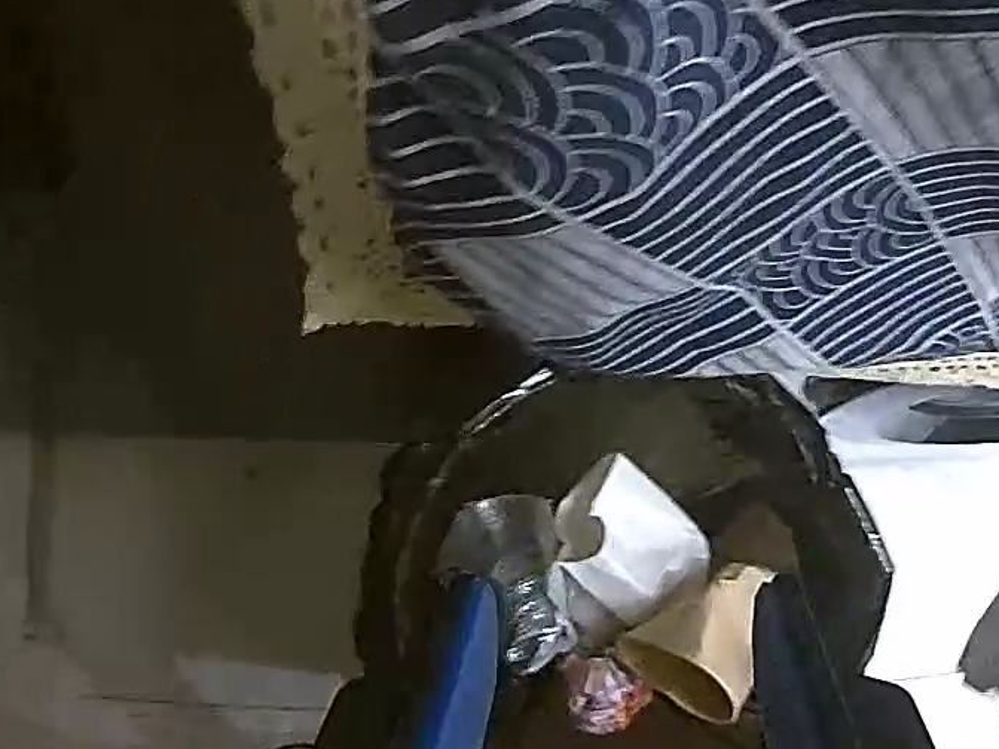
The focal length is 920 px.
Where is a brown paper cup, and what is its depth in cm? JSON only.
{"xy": [687, 647], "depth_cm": 46.3}
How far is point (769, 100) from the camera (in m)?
0.224
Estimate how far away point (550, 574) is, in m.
0.473
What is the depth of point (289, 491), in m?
0.878
